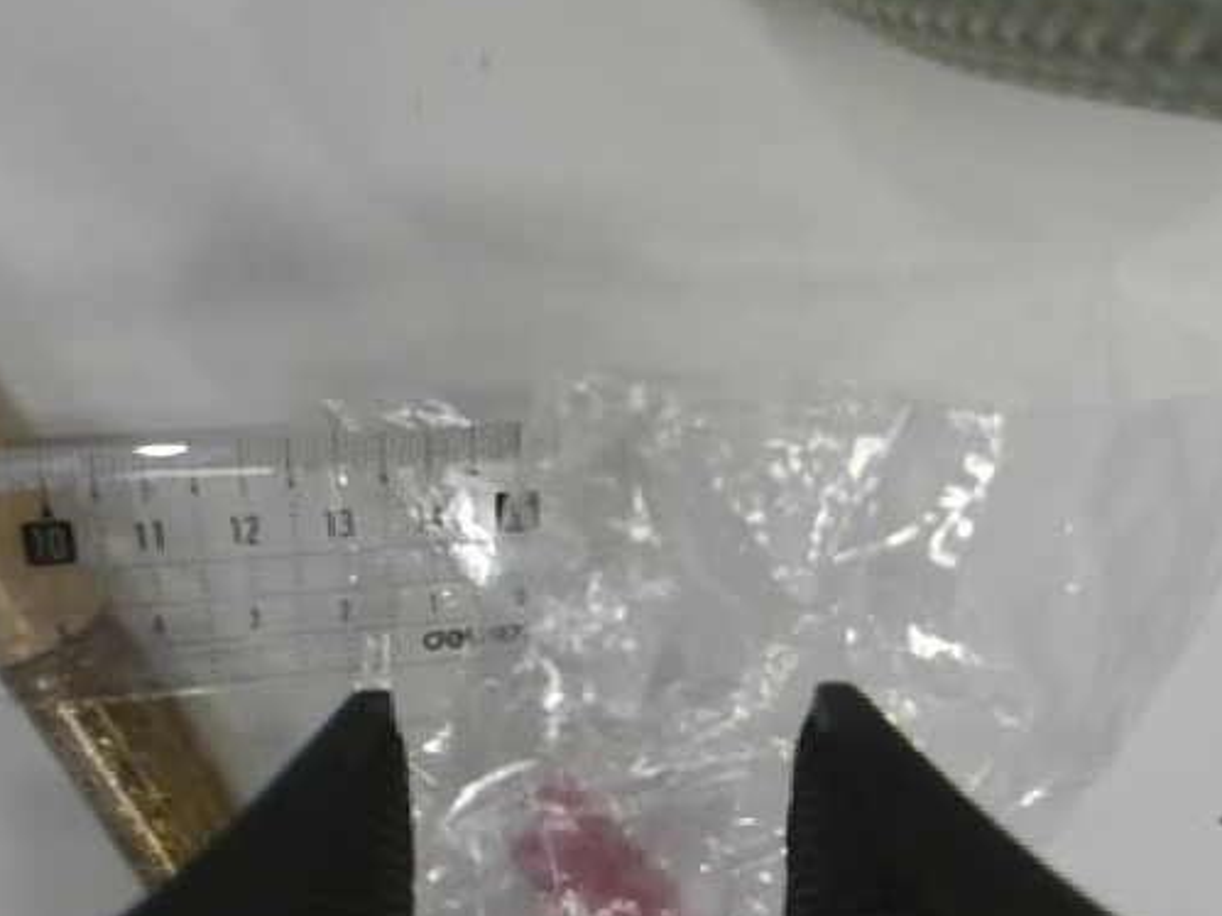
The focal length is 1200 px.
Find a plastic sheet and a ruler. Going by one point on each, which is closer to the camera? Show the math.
Plastic sheet: pixel (1007, 571), depth: about 19.1 cm
Ruler: pixel (255, 554), depth: about 13.4 cm
Compare the depths: 13.4 < 19.1
Closer: ruler
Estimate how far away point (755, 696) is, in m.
0.18
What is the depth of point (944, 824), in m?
0.09
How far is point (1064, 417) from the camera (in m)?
0.18
